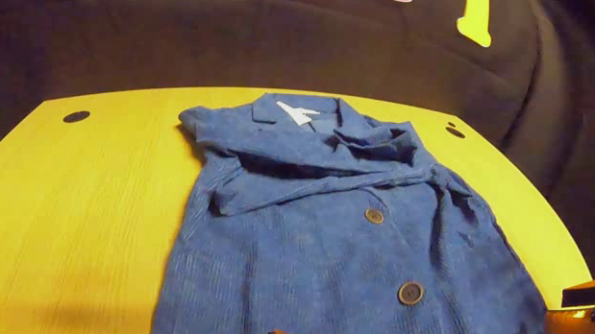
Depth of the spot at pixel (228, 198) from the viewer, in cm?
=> Maybe 30 cm.
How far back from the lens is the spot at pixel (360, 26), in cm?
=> Roughly 62 cm from the viewpoint.
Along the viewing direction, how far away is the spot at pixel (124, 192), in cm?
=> 31 cm.
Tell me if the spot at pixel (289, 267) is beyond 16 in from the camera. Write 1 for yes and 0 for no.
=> 0
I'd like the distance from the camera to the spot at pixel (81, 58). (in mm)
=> The camera is 513 mm from the spot at pixel (81, 58).
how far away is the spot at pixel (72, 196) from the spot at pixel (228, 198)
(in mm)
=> 194 mm or so.
